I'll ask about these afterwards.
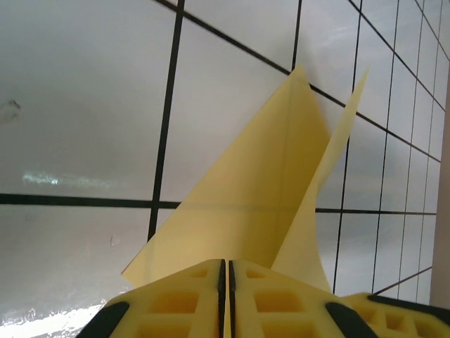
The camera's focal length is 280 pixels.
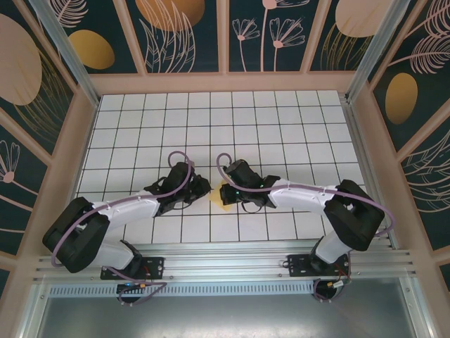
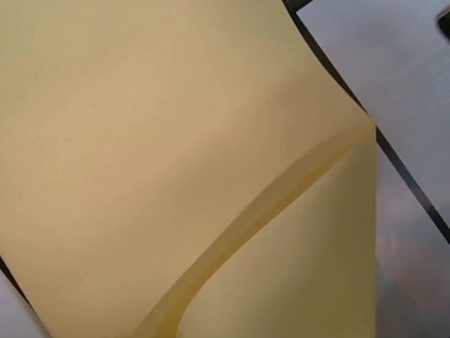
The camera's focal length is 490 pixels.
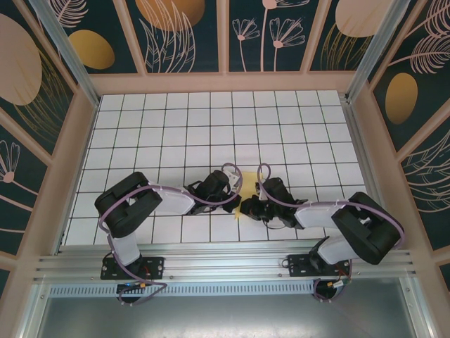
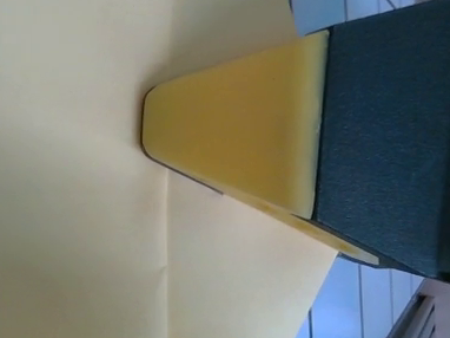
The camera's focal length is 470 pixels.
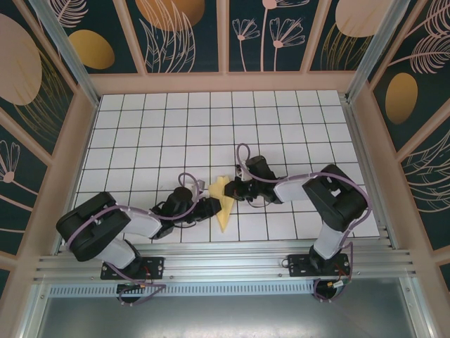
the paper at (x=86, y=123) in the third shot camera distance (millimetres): 99
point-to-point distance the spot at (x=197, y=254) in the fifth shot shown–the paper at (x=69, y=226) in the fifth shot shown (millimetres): 54
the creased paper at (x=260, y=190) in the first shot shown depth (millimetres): 190
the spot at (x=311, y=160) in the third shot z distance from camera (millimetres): 128
